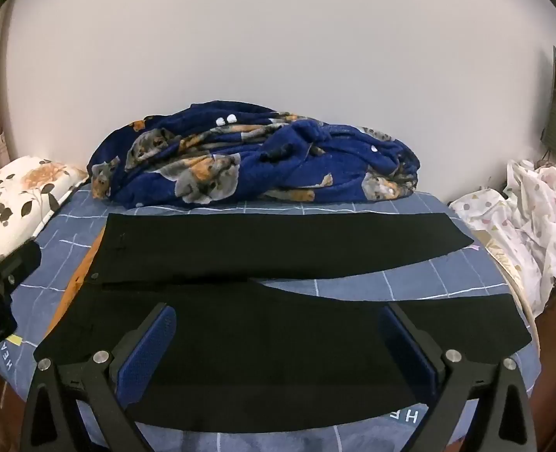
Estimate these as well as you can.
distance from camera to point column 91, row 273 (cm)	32
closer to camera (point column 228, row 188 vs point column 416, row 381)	point column 416, row 381
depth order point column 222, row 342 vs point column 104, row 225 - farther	point column 104, row 225
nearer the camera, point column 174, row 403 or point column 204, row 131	point column 174, row 403
